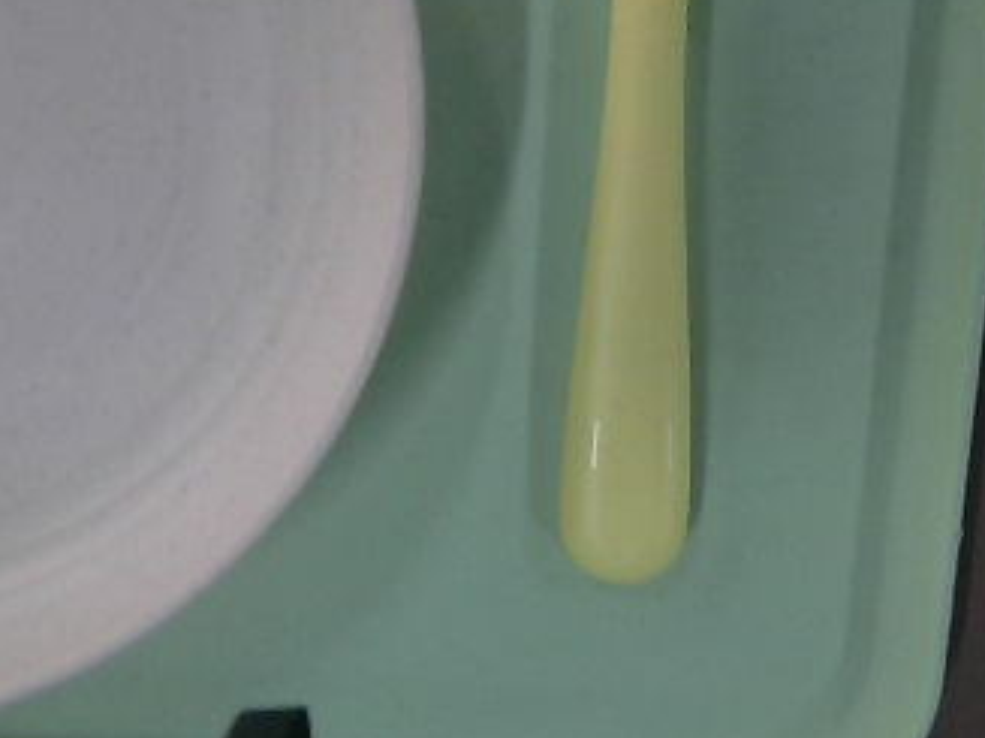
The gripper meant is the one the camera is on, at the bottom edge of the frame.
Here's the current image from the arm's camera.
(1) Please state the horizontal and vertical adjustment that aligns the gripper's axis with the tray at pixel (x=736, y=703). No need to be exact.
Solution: Right by 1 cm, down by 4 cm.
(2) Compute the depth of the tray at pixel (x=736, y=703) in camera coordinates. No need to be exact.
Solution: 25 cm.
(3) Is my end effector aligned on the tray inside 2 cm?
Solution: nope
